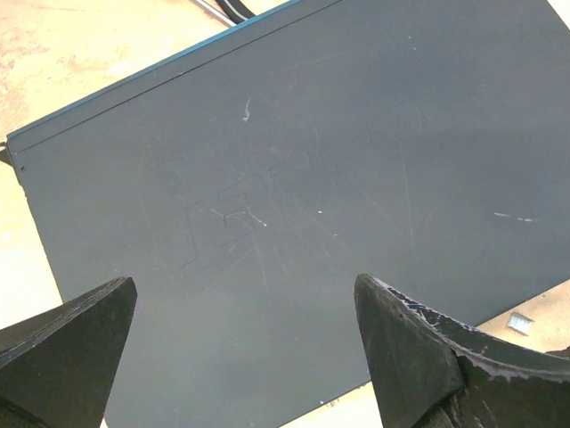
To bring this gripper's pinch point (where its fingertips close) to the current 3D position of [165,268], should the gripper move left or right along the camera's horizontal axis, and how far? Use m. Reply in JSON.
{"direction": "left", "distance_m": 0.073}

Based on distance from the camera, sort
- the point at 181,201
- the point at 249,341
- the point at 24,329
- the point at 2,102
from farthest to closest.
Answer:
the point at 2,102, the point at 181,201, the point at 249,341, the point at 24,329

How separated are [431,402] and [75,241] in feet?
0.906

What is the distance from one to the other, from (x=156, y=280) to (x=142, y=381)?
70 millimetres

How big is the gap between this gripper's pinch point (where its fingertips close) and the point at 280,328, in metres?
0.131

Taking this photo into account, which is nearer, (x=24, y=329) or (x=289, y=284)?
(x=24, y=329)

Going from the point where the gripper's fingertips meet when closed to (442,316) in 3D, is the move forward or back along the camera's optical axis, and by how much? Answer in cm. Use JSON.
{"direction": "back", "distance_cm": 4.6}

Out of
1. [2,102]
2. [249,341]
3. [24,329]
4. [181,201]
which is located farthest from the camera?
[2,102]

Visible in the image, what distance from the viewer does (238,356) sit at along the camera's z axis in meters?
0.263

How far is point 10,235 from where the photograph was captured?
32.6cm

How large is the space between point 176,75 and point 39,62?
163mm

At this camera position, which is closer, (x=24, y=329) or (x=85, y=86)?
(x=24, y=329)

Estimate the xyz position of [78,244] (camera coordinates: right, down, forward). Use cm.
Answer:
(-15.7, 2.3, 28.1)

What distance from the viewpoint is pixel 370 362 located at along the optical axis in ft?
0.422

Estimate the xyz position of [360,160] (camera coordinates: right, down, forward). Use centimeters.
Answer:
(5.6, -4.0, 29.1)

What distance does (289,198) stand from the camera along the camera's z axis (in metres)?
0.286

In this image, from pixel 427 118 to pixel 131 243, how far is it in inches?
9.59

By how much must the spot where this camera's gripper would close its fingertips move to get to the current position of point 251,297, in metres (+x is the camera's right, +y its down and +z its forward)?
(-0.008, 0.033, 0.124)

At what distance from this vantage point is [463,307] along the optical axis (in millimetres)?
267

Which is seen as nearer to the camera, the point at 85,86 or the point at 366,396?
the point at 366,396

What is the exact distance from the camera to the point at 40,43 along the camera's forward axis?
1.194ft

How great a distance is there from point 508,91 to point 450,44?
58 mm

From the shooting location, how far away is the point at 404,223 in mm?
280

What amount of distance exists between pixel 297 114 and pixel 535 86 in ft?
0.599

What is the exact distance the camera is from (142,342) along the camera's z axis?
266mm

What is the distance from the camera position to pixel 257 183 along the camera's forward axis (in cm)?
28.8

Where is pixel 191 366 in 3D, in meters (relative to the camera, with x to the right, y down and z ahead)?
(-0.066, 0.106, 0.262)
